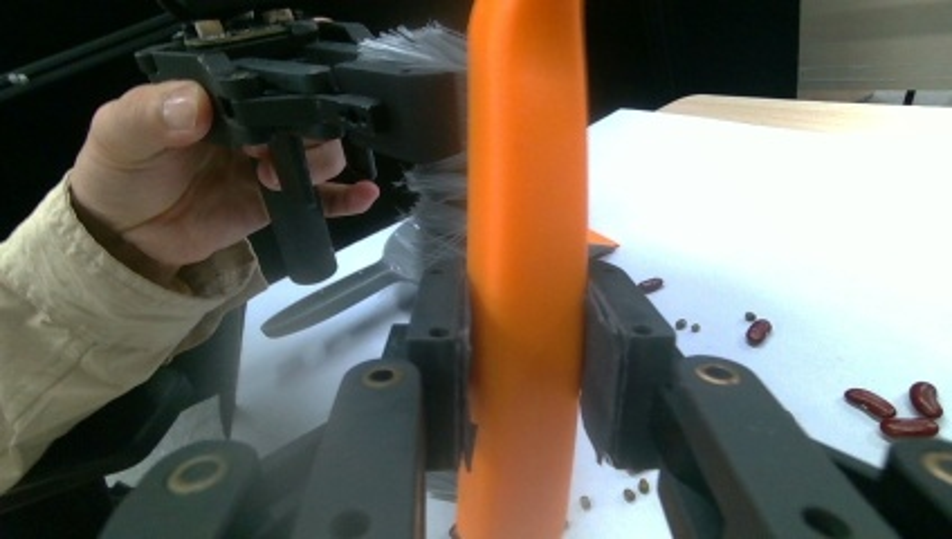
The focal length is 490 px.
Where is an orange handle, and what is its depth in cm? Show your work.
Pixel: (526, 232)
Opposite edges: (469, 268), (585, 270)
Apparent span = √((585 − 469)² + (270 − 268)²) = 116 px
True span ≈ 2.1 cm
Depth = focal length × true span / apparent span = 490 × 2.1 / 116 = 8.9 cm
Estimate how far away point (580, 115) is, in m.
0.082
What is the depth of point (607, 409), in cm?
7.8
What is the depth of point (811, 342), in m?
0.228
